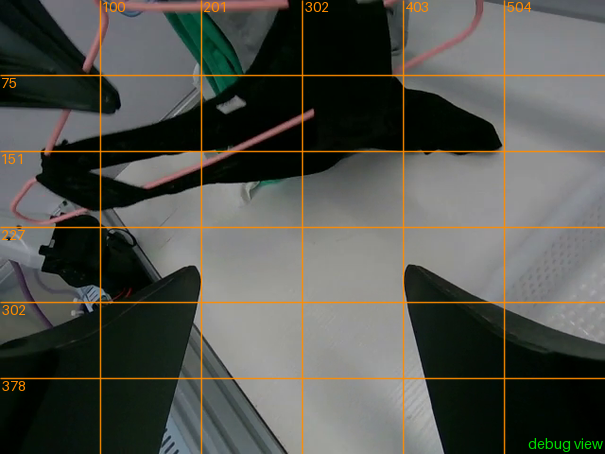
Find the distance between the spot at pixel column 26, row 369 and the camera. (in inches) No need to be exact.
2 inches
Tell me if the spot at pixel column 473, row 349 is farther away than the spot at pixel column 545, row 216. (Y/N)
N
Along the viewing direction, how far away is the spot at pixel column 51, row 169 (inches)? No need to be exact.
11 inches
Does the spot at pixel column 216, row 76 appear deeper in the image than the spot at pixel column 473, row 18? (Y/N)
N
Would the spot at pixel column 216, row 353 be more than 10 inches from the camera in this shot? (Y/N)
Y
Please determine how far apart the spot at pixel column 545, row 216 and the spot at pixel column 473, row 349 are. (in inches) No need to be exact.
16 inches
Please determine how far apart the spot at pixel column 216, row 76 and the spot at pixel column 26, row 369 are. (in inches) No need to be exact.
17 inches
